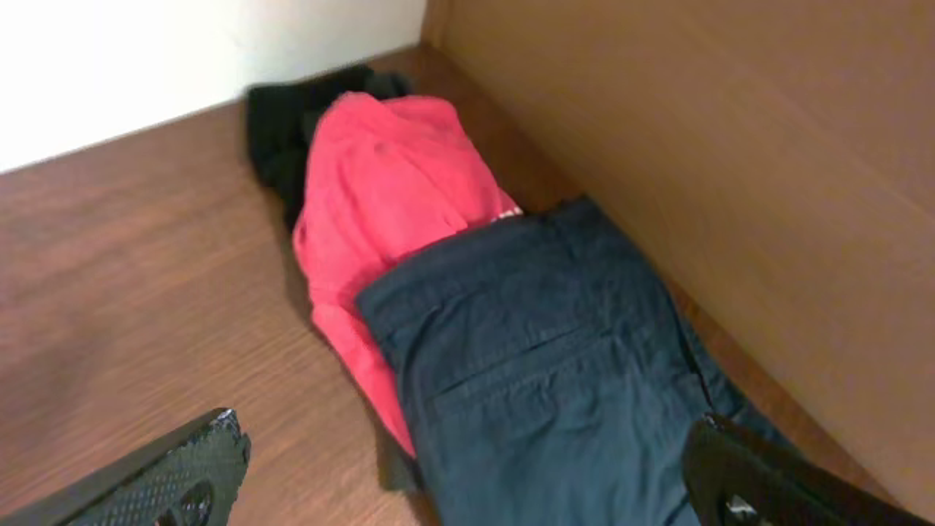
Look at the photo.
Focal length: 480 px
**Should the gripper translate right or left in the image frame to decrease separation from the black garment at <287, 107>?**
left

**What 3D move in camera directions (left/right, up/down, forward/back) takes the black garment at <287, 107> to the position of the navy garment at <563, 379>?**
right 22.7 cm, then down 21.9 cm, then back 10.9 cm

